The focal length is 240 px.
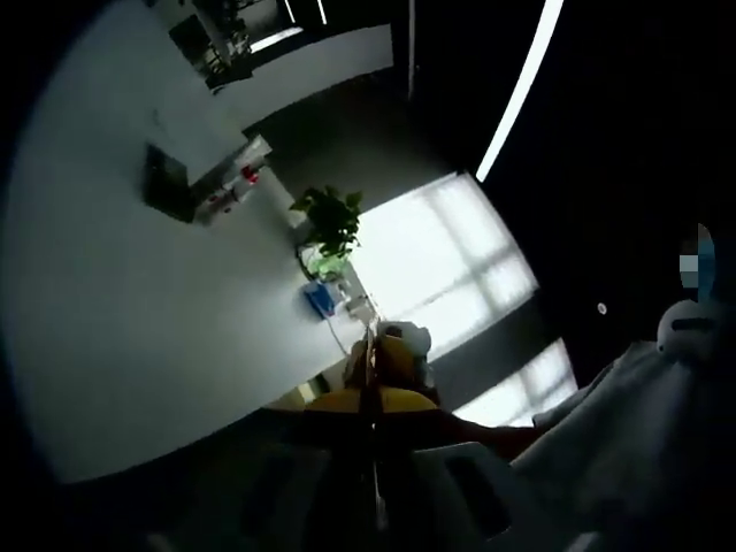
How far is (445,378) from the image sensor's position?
2295mm

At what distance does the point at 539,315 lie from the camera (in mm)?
2328

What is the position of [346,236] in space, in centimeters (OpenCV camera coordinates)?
(-12.7, -19.5, 118.2)

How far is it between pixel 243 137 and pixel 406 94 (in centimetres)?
298.7

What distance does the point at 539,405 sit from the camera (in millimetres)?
2113

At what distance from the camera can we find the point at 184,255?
29.2cm

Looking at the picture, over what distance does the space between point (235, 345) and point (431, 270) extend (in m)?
2.374

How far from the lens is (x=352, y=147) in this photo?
2.751 meters

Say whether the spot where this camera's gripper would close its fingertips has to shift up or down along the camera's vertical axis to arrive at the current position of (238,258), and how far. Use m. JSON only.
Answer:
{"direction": "up", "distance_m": 0.090}

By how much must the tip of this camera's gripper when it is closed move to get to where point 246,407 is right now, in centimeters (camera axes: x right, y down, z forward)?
(-17.4, 13.4, 14.8)

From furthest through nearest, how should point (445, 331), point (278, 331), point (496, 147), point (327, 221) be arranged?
point (445, 331)
point (496, 147)
point (327, 221)
point (278, 331)

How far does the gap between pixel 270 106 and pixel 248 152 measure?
2760mm

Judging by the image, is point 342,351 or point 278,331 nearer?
point 278,331

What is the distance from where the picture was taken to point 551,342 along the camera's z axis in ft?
7.395

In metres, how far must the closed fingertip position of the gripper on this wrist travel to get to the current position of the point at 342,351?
0.853

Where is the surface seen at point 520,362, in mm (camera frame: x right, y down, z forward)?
(1657, 972, 2249)

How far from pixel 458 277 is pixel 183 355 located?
8.405 ft

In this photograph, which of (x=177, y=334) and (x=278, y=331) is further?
(x=278, y=331)

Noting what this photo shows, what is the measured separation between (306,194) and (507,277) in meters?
2.312

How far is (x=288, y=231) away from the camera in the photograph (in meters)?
1.068

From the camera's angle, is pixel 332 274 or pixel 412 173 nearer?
pixel 332 274

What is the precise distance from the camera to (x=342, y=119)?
9.255 ft

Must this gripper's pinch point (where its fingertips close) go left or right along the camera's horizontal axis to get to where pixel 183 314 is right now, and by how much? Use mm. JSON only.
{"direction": "left", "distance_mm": 243}

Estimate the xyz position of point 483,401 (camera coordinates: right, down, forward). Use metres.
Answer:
(1.206, 1.367, 2.200)

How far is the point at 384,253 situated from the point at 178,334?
2.437 m

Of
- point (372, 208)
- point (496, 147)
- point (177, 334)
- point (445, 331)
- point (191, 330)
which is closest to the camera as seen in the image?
point (177, 334)

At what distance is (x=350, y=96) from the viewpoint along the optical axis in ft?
9.428
